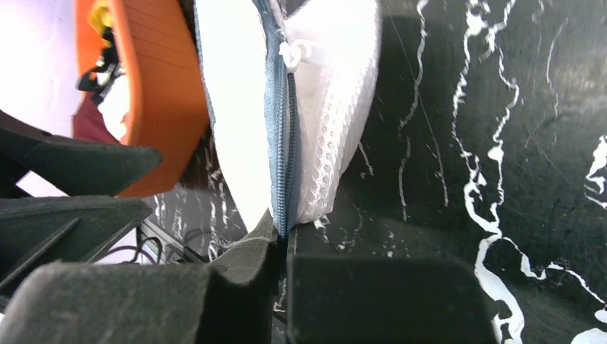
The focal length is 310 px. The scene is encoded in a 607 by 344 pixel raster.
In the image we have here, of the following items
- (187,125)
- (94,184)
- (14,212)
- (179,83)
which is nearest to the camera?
(14,212)

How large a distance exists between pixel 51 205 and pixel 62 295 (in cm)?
17.0

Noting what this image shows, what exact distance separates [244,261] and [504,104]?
15.0cm

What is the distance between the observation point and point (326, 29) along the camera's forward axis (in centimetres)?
12.7

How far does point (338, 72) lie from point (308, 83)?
13 mm

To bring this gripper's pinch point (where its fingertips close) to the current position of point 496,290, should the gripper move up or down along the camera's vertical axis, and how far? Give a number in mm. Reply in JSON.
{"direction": "down", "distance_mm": 44}

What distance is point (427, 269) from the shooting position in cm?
3.3

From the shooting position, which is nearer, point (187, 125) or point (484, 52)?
point (484, 52)

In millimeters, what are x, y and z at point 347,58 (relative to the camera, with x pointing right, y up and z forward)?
(17, 47, 124)

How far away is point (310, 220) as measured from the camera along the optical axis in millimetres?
120

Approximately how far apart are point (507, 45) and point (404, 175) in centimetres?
8.8

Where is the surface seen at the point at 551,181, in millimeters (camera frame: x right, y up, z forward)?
(115, -3, 143)

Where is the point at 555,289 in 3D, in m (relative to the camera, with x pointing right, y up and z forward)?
(0.118, -0.053, 0.144)

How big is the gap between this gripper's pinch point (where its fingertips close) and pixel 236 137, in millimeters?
77

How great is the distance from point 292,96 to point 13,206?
0.510ft

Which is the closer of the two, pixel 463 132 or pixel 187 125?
pixel 463 132

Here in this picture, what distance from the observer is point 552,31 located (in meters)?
0.139

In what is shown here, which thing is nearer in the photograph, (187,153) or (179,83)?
(179,83)

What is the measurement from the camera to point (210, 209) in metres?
0.428

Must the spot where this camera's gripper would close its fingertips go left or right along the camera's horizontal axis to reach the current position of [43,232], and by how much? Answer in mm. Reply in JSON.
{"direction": "left", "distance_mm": 132}

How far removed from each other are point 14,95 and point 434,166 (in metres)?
0.734

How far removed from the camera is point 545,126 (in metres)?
0.143

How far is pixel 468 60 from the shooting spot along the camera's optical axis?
166mm

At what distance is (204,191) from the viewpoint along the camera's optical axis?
0.440m

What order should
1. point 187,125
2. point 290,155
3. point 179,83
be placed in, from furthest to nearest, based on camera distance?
1. point 187,125
2. point 179,83
3. point 290,155

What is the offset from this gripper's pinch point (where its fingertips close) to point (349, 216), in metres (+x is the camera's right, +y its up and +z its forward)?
(0.043, -0.014, 0.088)

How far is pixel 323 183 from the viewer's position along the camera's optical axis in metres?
0.120
